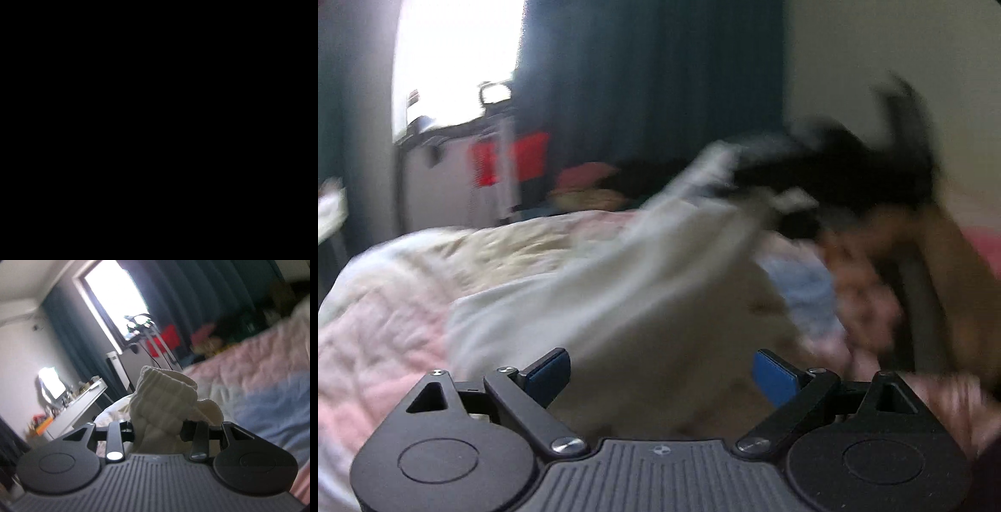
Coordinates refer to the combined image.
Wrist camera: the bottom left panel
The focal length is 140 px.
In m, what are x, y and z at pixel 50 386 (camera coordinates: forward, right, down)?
(1.658, -1.553, 0.064)

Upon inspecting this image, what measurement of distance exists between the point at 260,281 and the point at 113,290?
1925 millimetres

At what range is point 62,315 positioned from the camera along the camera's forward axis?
74.13 inches

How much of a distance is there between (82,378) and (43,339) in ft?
3.332

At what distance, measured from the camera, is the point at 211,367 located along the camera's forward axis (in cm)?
50.5

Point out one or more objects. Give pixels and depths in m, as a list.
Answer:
- bed [252,376]: 0.343 m

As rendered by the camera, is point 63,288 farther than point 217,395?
Yes

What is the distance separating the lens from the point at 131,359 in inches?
78.68

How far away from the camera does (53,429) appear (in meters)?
1.045

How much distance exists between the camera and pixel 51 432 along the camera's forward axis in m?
1.011

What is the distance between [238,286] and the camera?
3.730 feet

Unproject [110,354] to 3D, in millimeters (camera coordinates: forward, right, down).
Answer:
(1203, -415, -237)

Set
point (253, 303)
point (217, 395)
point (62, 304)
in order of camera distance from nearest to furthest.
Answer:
point (217, 395) → point (253, 303) → point (62, 304)

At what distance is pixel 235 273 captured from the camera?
3.529 feet

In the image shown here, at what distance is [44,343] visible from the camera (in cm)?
176.6

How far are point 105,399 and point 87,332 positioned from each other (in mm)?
1095

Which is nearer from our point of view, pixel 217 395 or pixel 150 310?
pixel 217 395

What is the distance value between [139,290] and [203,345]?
1.014 meters
